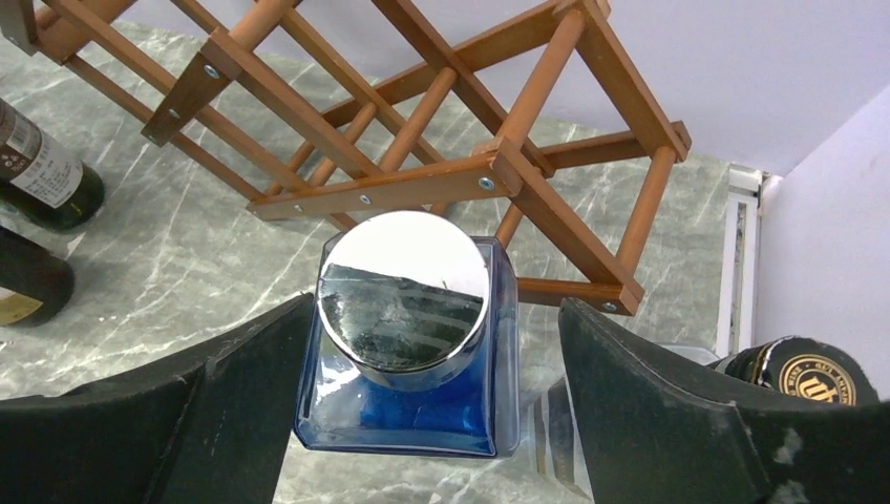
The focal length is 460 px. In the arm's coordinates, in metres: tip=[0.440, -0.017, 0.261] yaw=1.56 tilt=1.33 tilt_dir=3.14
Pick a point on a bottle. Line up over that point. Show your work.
Bottle: at (50, 186)
Spot straight below the gripper: (435, 307)
Gap right in the picture ≈ -0.356 m
Gap up in the picture ≈ 0.175 m
Picture right, in the arm's axes = (cos(yaw), sin(yaw)) = (cos(1.56), sin(1.56)) = (0.011, 1.000)
Picture up, in the arm's axes = (-sin(yaw), cos(yaw)) = (-1.000, 0.011)
Move = gap right × picture right + gap up × picture up = -0.356 × (0.011, 1.000) + 0.175 × (-1.000, 0.011) = (-0.179, -0.354) m
New position = tip + move = (0.440, -0.017) + (-0.179, -0.354) = (0.261, -0.371) m
Length of the move = √((-0.179)² + (-0.354)²) = 0.397 m
Lined up before the move (within 0.02 m)? 0.397 ≥ 0.02, so no
